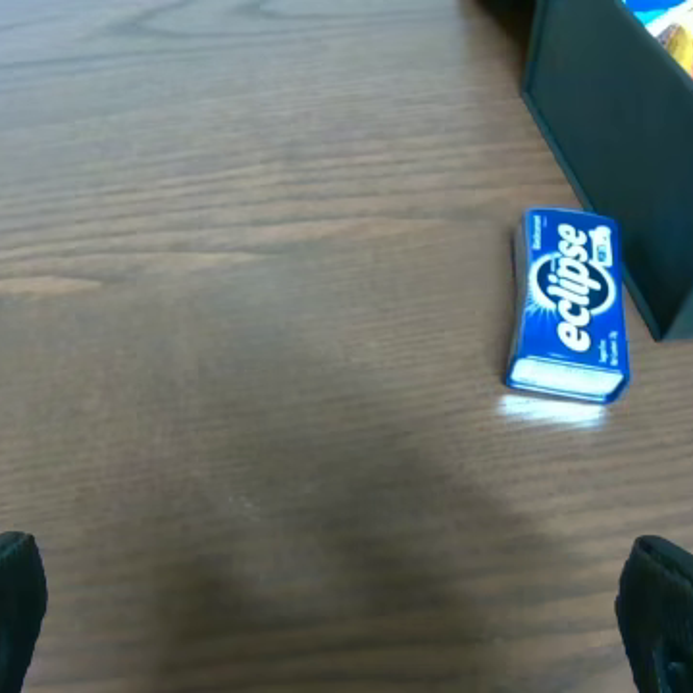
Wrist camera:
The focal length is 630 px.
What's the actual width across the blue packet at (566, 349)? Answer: 3.7 cm
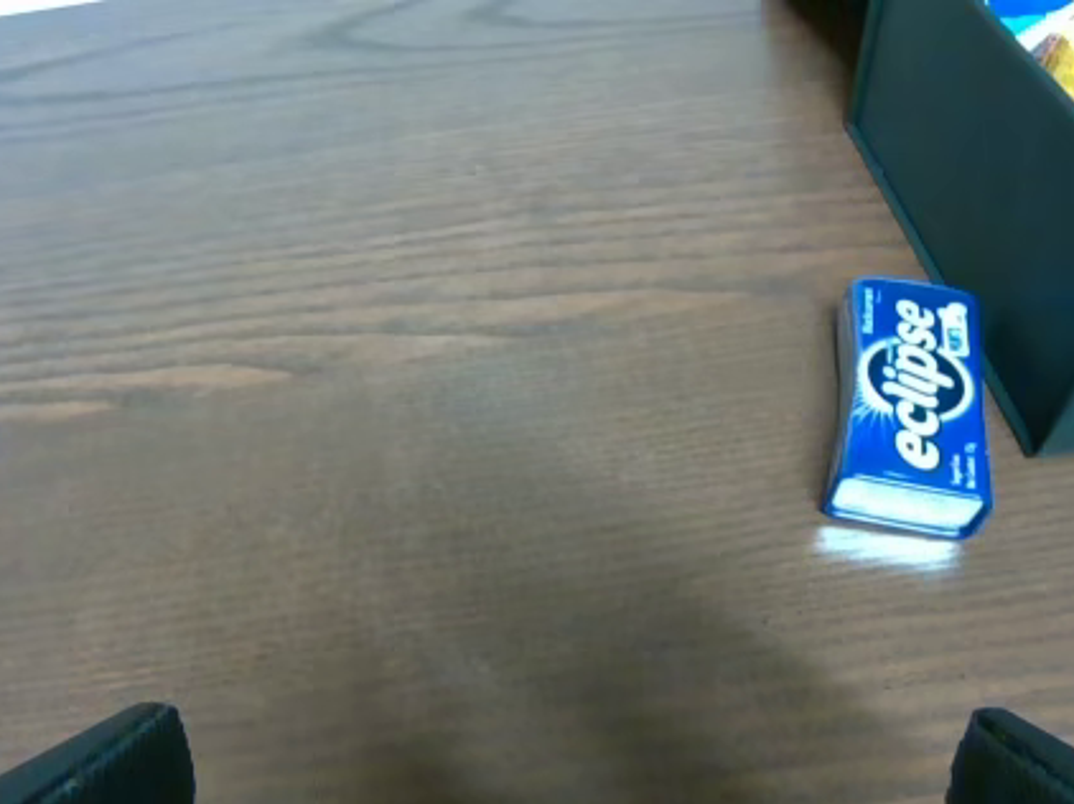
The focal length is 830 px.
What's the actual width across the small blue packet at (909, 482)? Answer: 3.7 cm
